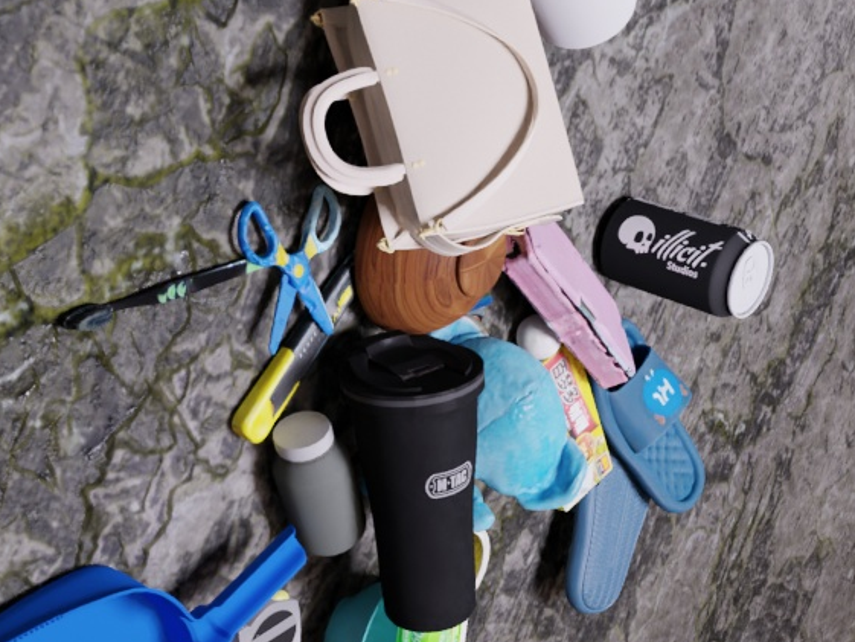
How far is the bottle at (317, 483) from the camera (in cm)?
105.2
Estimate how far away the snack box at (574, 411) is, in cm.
129.4
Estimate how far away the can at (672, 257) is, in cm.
126.4
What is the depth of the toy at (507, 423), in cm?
114.4
